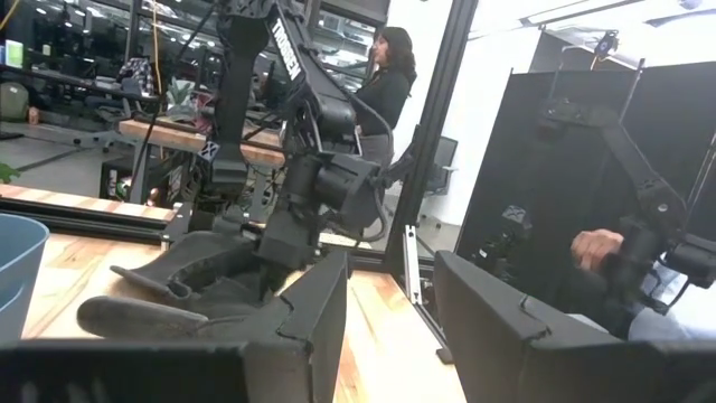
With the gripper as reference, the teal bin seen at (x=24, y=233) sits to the left.
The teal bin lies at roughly 33 centimeters from the camera.
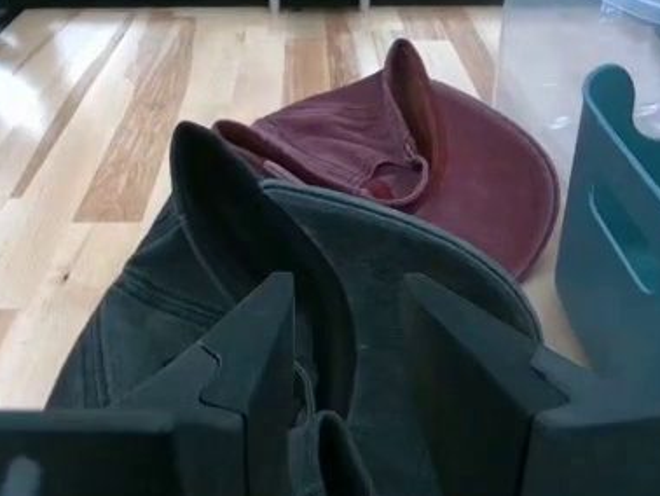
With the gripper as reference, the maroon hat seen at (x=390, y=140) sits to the right.
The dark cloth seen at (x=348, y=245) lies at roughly 24 centimeters from the camera.
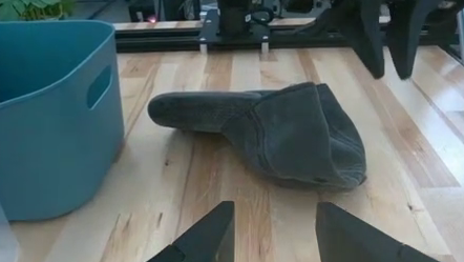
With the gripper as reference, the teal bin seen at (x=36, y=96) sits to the left.
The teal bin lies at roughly 22 centimeters from the camera.
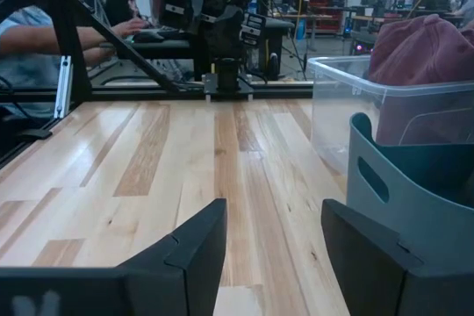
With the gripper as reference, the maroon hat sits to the right.
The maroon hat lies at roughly 36 centimeters from the camera.
